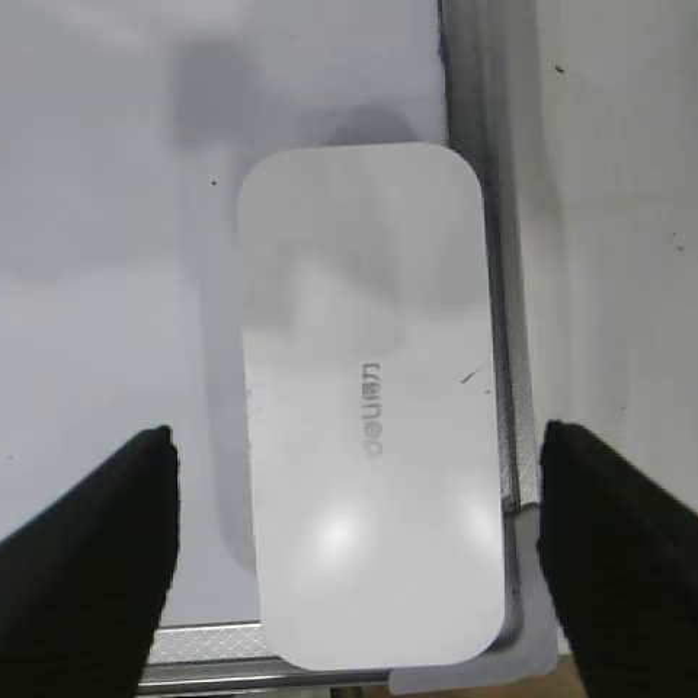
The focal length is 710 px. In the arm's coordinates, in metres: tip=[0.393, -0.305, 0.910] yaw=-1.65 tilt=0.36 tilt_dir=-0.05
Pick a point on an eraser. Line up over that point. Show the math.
Eraser: at (368, 402)
Where the gripper would land: (354, 415)
Gap right in the picture: about 0.003 m
Gap up in the picture: about 0.003 m
Picture right, in the arm's axes = (cos(yaw), sin(yaw)) = (cos(-1.65), sin(-1.65)) = (-0.079, -0.997)
Picture up, in the arm's axes = (-sin(yaw), cos(yaw)) = (0.997, -0.079)
Move = gap right * picture right + gap up * picture up = 0.003 * (-0.079, -0.997) + 0.003 * (0.997, -0.079) = (0.003, -0.003) m
Goal = tip + move = (0.393, -0.305) + (0.003, -0.003) = (0.396, -0.308) m
Length of the move = sqrt(0.003^2 + (-0.003)^2) = 0.004 m
Lined up already (within 0.02 m)? 0.004 < 0.02, so yes
